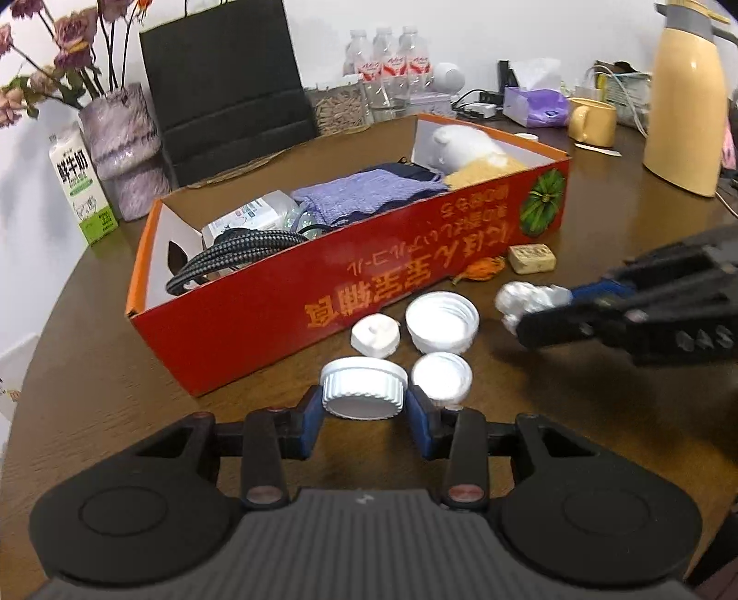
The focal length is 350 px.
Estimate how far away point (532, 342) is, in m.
0.15
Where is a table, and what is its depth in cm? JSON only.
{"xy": [577, 416], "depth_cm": 14.7}
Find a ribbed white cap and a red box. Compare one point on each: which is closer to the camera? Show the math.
Ribbed white cap: pixel (365, 388), depth ≈ 13.6 cm
Red box: pixel (378, 282), depth ≈ 20.2 cm
Comparison: 13.6 < 20.2
Closer: ribbed white cap
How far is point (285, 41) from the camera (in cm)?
43.4
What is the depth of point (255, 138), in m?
0.52
